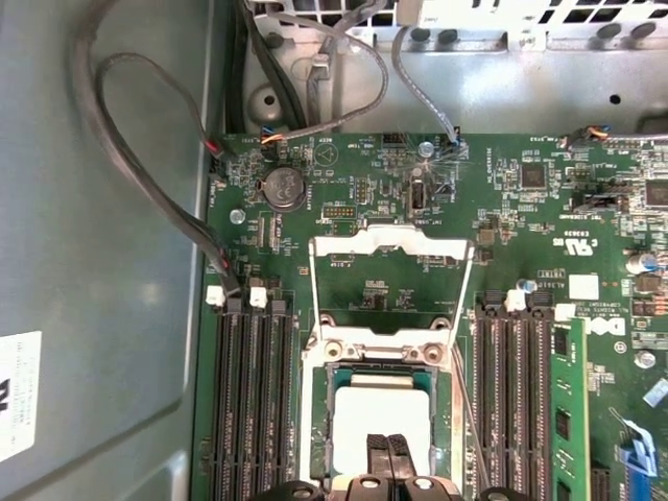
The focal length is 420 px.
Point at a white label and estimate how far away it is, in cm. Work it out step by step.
Position in the image: (18, 395)
Edge pixels: (20, 334), (20, 452)
Size in the image = 452 - 334 = 118 px
True size: about 3.0 cm
Depth = focal length * true size / size in the image = 420 * 3.0 / 118 = 10.7 cm
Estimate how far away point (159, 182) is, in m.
0.170
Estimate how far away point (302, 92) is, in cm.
23.5
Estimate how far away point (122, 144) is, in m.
0.126
